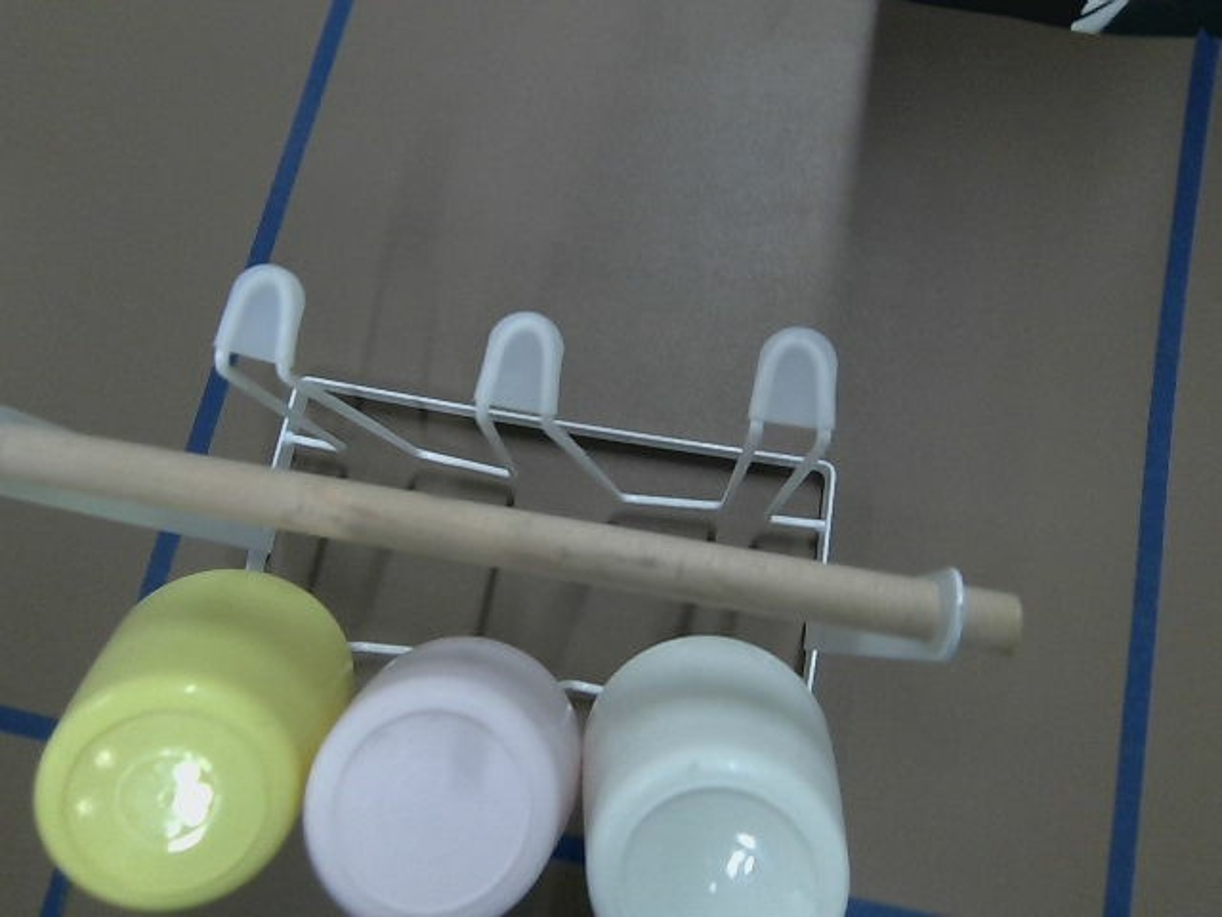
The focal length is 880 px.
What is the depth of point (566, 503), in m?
0.37
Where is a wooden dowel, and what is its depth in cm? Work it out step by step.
Position in the image: (766, 583)
Edge pixels: (463, 560), (473, 504)
Size in the image = sqrt((473 - 463)^2 + (560 - 504)^2) = 57 px
Physical size ≈ 1.3 cm
Depth = focal length * physical size / size in the image = 880 * 1.3 / 57 = 20.1 cm
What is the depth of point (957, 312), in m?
0.38
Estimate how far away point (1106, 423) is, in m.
0.37
